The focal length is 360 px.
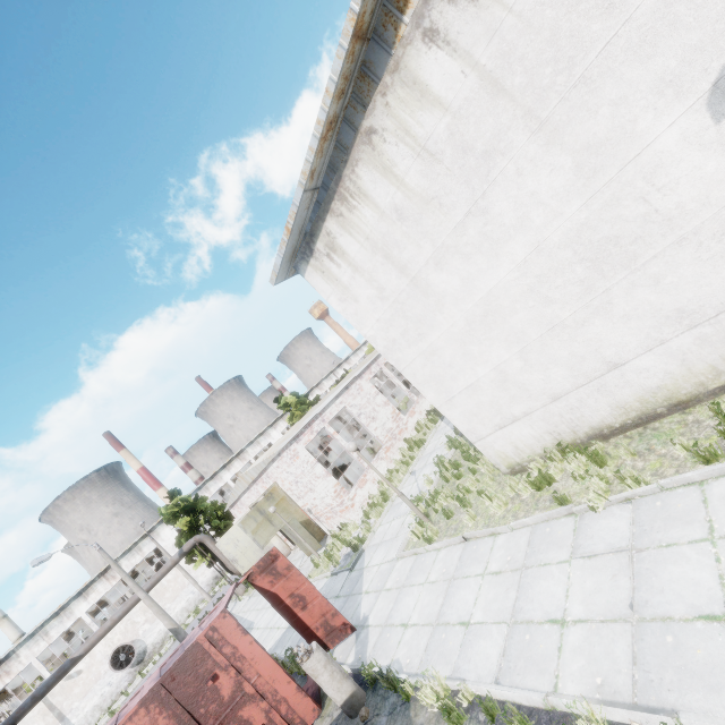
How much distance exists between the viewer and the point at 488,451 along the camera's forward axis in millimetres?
9352

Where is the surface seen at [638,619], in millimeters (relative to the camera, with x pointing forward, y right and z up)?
(4480, 3409, -3171)

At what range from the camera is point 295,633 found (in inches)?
499

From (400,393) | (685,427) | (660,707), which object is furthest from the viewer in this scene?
(400,393)

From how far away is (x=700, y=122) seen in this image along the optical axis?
187 inches

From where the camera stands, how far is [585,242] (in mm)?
6066

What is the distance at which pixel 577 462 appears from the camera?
290 inches

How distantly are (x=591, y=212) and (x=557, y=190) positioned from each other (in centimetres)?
64

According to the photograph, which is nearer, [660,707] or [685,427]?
[660,707]

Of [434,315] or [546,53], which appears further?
[434,315]

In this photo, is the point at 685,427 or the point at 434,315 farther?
the point at 434,315

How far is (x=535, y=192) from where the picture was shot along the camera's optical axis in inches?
239

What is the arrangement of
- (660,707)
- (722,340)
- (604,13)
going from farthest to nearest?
(722,340) → (604,13) → (660,707)

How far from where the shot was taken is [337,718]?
7469 millimetres

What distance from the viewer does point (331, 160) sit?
7688 millimetres

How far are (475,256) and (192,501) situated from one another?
30209 mm

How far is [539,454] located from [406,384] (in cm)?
3113

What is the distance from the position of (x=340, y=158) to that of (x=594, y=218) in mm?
4928

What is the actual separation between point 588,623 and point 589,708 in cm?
123

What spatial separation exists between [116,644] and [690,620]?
47666 millimetres

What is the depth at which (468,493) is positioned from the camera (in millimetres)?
10492

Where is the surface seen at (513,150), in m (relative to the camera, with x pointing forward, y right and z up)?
(5.95, 2.48, 3.49)

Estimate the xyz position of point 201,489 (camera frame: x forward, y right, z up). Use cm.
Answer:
(4531, -2018, -1593)
